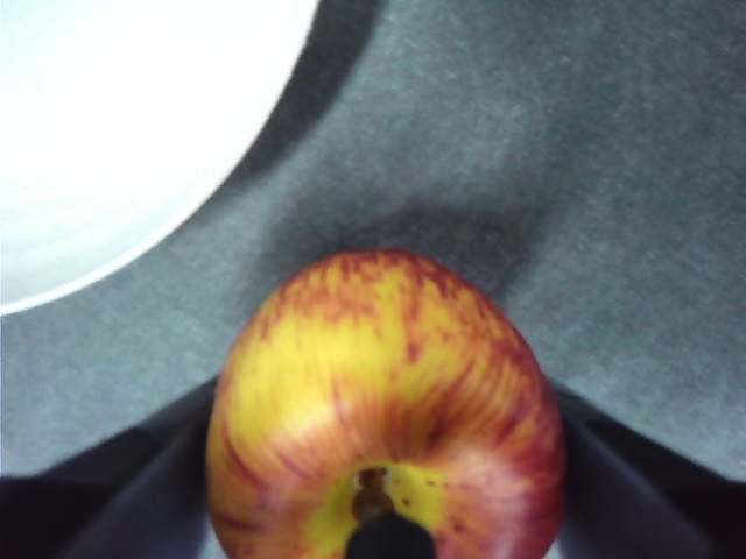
How far are you from the apple @ column 379, row 389? Measure from the fingertips.
=> around 55 mm
Shift needed to aim at the plate @ column 135, row 99, excluding any forward motion?
=> left 59 mm, up 67 mm
Looking down the gripper's axis, how far ahead of the tips is the plate @ column 135, row 99?
=> around 18 mm
